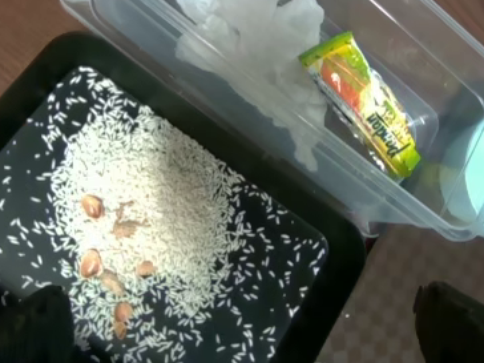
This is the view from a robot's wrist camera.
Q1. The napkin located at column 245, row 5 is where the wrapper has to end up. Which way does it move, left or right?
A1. Left.

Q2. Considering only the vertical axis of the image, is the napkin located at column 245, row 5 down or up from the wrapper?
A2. Up.

